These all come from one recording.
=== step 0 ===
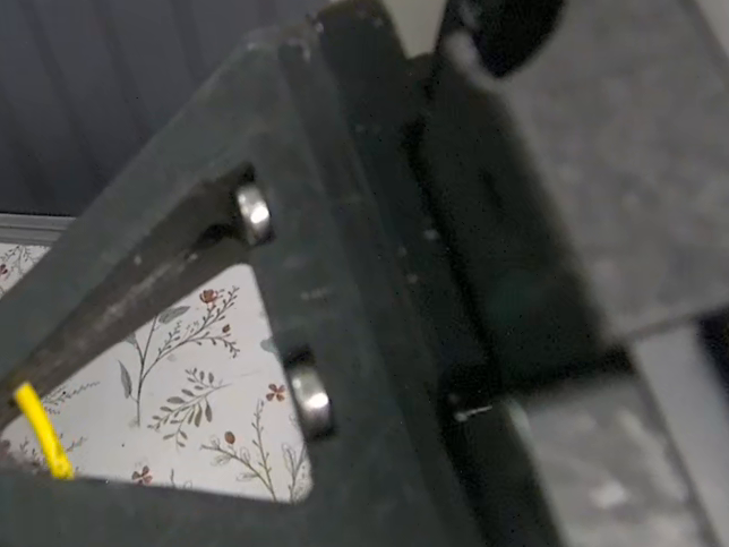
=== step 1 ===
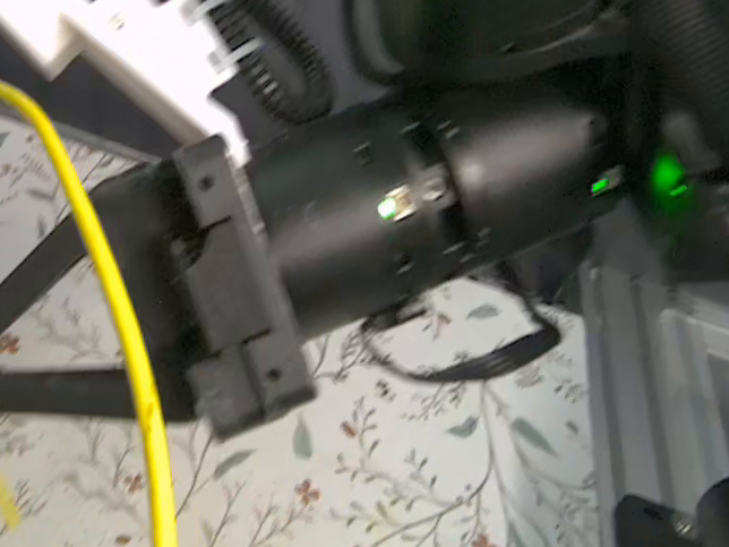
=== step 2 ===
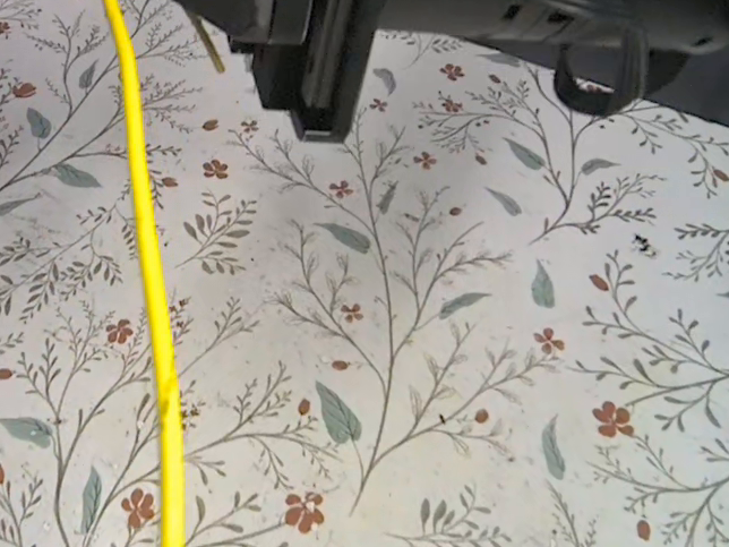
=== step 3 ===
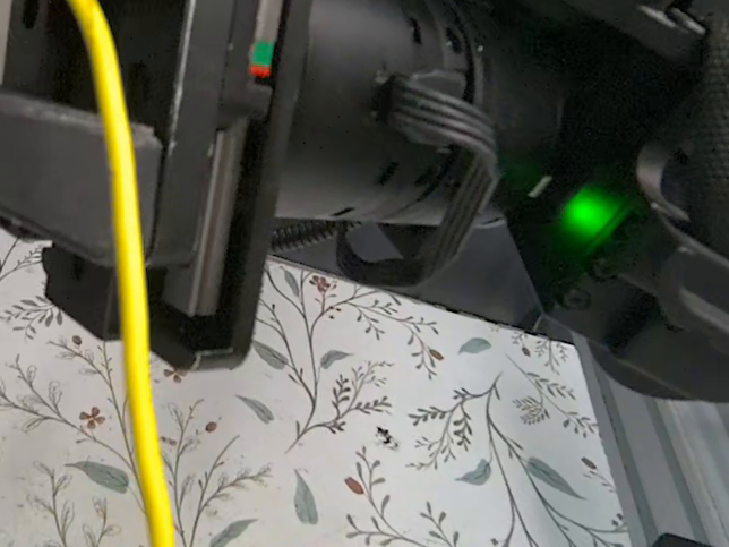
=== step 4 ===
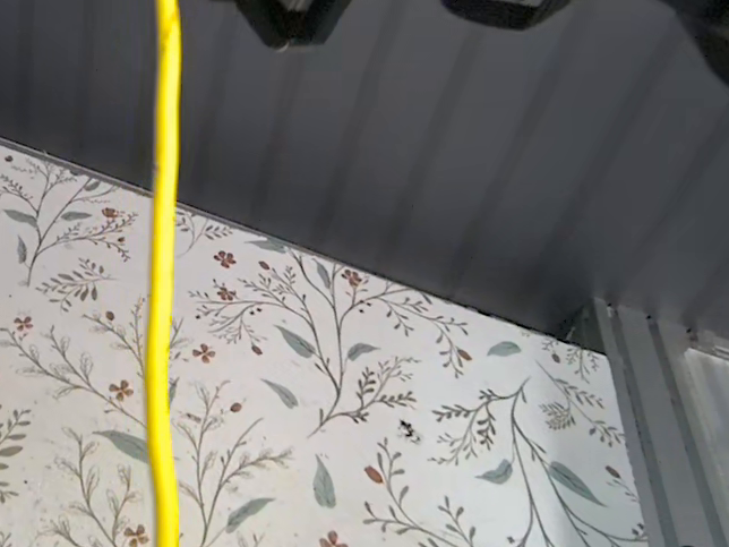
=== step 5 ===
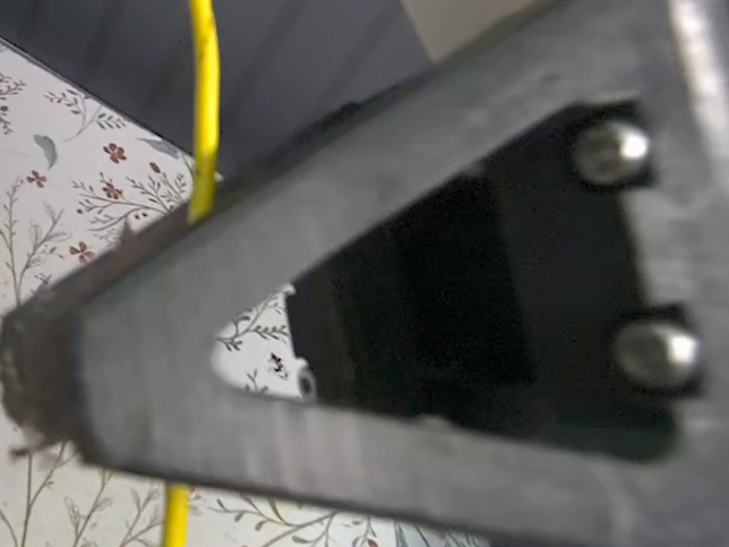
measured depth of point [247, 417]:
8 centimetres.
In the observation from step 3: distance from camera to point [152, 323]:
13 centimetres.
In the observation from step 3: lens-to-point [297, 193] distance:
15 centimetres.
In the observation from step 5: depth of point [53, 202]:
42 centimetres.
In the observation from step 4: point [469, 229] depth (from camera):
65 centimetres.
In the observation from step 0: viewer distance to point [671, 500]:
6 centimetres.
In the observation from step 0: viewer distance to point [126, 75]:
52 centimetres.
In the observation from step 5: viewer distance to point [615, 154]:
9 centimetres.
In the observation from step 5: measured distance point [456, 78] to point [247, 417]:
4 centimetres.
